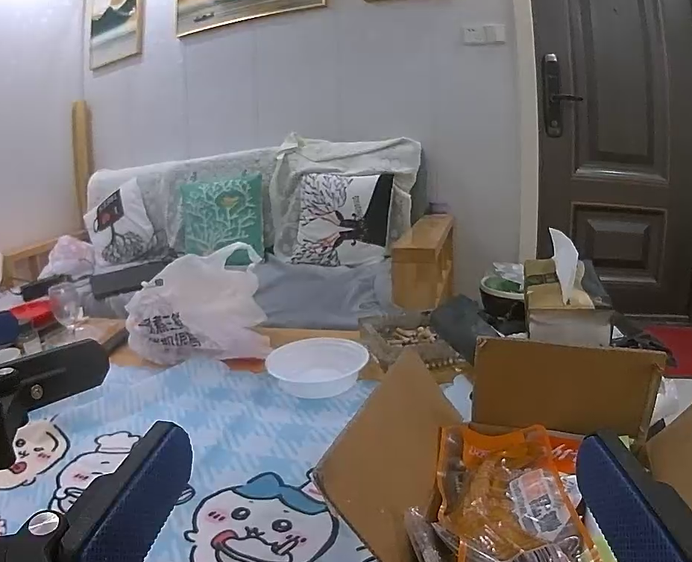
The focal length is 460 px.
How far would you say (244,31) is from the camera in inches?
74.18

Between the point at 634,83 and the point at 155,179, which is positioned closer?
the point at 634,83

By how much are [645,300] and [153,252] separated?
2.388m

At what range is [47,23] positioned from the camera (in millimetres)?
1827

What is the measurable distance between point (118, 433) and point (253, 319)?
0.960ft

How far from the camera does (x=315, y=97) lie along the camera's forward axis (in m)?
1.880

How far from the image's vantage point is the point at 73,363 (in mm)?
150

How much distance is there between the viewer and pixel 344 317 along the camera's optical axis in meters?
1.242

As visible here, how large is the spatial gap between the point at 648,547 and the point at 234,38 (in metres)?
2.273

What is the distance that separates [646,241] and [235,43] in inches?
84.56

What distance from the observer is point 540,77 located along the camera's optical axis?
1742 mm

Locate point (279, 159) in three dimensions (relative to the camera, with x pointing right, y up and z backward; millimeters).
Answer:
(-282, 505, -1863)

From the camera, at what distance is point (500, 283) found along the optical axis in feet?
5.034

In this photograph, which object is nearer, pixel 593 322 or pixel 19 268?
pixel 593 322

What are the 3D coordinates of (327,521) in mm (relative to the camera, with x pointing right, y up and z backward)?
(-19, -212, -367)

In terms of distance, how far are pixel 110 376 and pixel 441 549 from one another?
0.642 m

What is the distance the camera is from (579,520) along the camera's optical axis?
187mm

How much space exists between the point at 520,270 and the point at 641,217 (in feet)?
2.834

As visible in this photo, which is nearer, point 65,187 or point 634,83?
point 634,83

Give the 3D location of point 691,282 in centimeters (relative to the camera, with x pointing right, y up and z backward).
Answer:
(169.8, 1.2, -180.1)

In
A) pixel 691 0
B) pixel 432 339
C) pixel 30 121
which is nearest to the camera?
pixel 432 339

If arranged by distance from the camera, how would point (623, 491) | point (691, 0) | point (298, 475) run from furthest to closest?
point (691, 0) → point (298, 475) → point (623, 491)

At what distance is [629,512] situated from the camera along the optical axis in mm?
72
